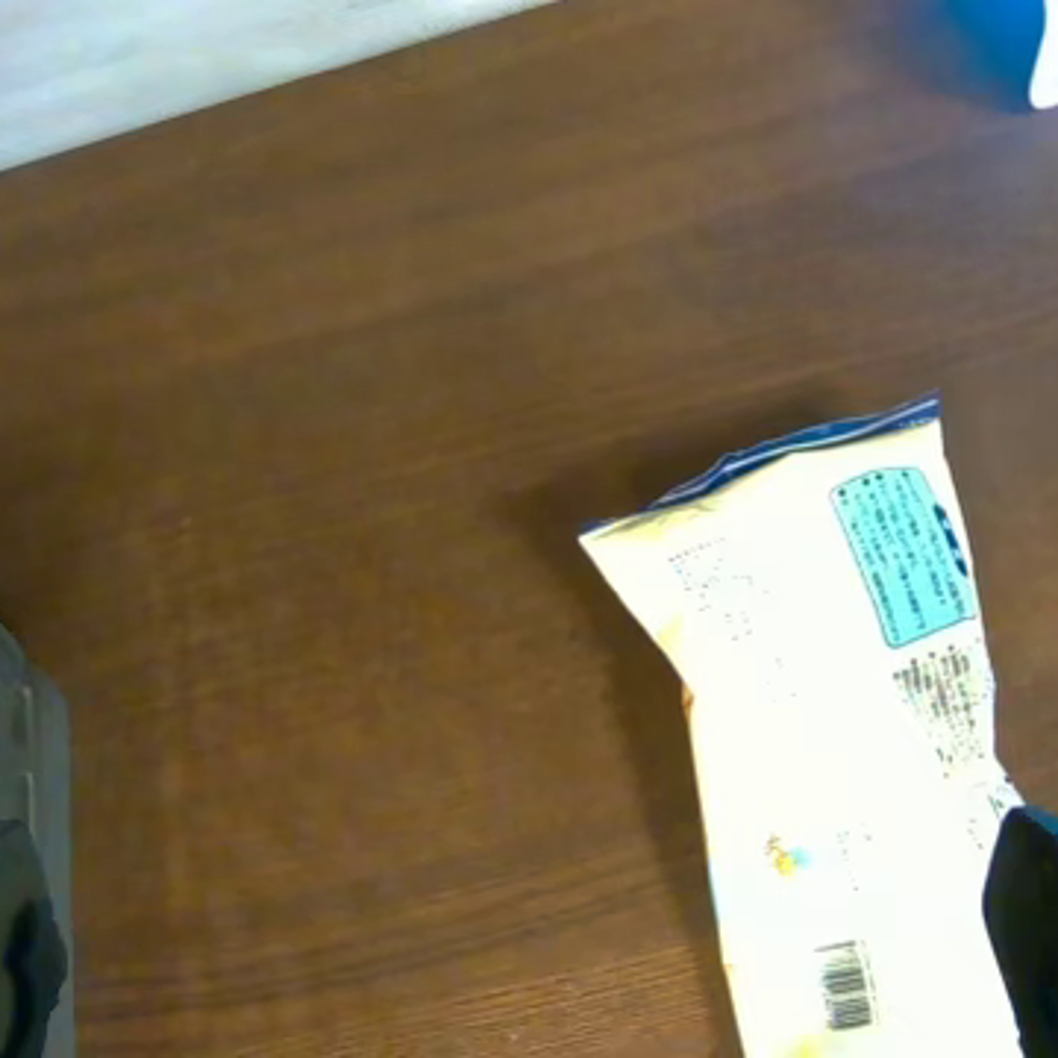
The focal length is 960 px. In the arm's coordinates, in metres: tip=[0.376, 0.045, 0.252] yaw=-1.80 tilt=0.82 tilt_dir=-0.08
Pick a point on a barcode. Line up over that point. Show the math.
Barcode: pixel (844, 971)
Where the gripper would land: (634, 882)
Offset right in the picture ≈ 0.068 m
Offset up in the picture ≈ -0.027 m
Picture right, in the arm's axes = (cos(yaw), sin(yaw)) = (cos(-1.80), sin(-1.80)) = (-0.227, -0.974)
Picture up, in the arm's axes = (-sin(yaw), cos(yaw)) = (0.974, -0.227)
Move = offset right × picture right + offset up × picture up = 0.068 × (-0.227, -0.974) + (-0.027) × (0.974, -0.227) = (-0.042, -0.060) m
New position = tip + move = (0.376, 0.045) + (-0.042, -0.060) = (0.334, -0.015) m
Distance to move = √((-0.042)² + (-0.060)²) = 0.073 m
Already lined up (within 0.02 m)? 0.073 ≥ 0.02, so no
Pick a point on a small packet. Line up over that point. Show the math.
Small packet: pixel (792, 568)
Where the gripper would land: (634, 882)
Offset right in the picture ≈ 0.059 m
Offset up in the picture ≈ 0.101 m
Picture right, in the arm's axes = (cos(yaw), sin(yaw)) = (cos(-1.80), sin(-1.80)) = (-0.227, -0.974)
Picture up, in the arm's axes = (-sin(yaw), cos(yaw)) = (0.974, -0.227)
Move = offset right × picture right + offset up × picture up = 0.059 × (-0.227, -0.974) + 0.101 × (0.974, -0.227) = (0.085, -0.080) m
New position = tip + move = (0.376, 0.045) + (0.085, -0.080) = (0.461, -0.035) m
Distance to move = √(0.085² + (-0.080)²) = 0.117 m
Already lined up (within 0.02 m)? 0.117 ≥ 0.02, so no
